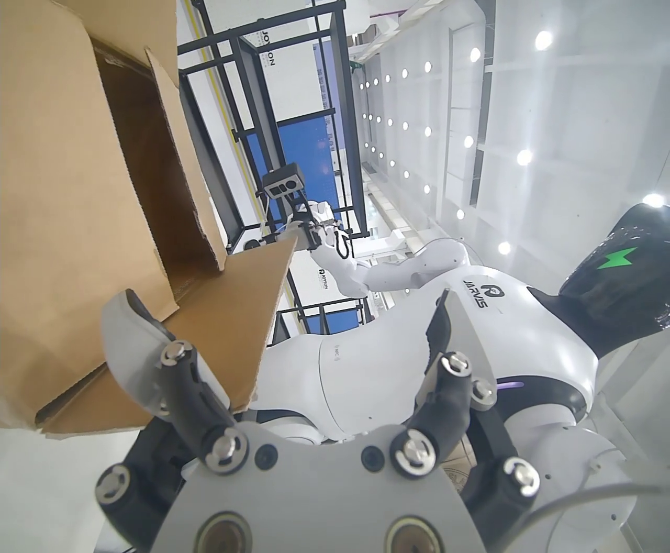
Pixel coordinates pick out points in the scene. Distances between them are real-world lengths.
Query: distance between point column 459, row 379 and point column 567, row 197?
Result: 4.183 meters
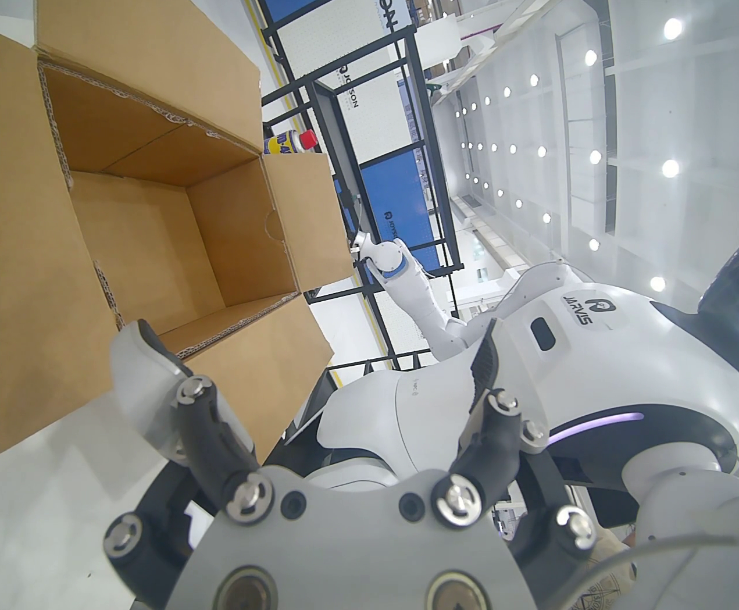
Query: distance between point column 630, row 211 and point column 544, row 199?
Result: 1.482 meters
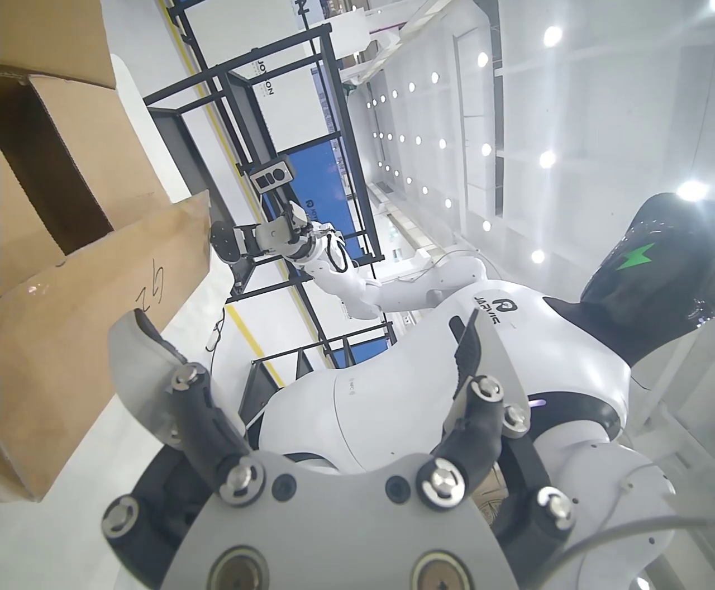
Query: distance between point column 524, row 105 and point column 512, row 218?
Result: 1.519 meters
